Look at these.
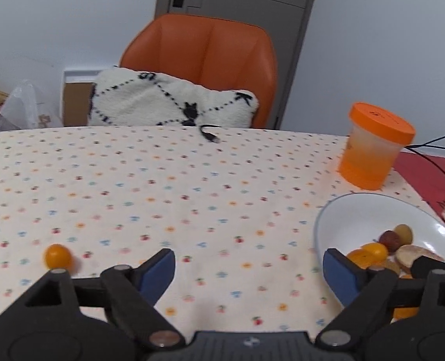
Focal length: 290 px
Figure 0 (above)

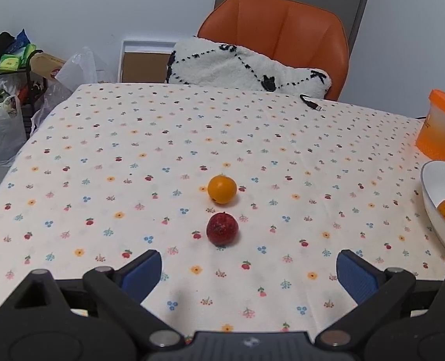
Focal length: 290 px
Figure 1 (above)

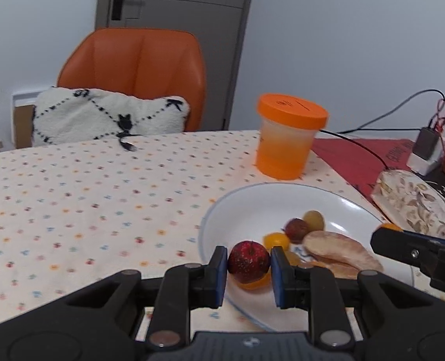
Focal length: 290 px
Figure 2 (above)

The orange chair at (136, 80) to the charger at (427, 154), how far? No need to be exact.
84 cm
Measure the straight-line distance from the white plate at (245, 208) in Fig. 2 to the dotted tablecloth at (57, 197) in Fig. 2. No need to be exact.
23 cm
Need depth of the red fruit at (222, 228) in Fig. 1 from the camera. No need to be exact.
22 cm
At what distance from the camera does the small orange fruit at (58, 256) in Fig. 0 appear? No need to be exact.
20 cm
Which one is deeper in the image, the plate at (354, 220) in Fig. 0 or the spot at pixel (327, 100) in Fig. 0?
the spot at pixel (327, 100) in Fig. 0
